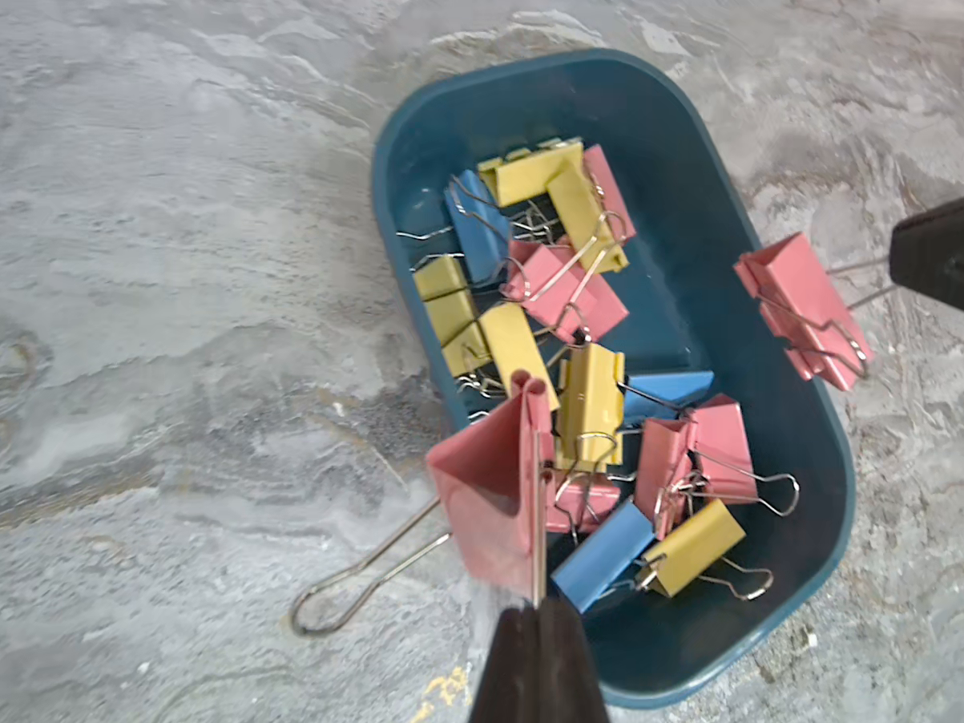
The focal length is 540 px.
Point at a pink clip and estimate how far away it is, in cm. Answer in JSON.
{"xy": [803, 309], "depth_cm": 20.7}
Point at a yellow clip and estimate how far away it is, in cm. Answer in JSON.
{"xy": [702, 539], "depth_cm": 25.6}
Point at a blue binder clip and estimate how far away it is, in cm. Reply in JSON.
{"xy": [584, 576], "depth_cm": 23.9}
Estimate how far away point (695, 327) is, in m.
0.294
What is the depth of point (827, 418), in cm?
24.7
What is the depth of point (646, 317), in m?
0.297
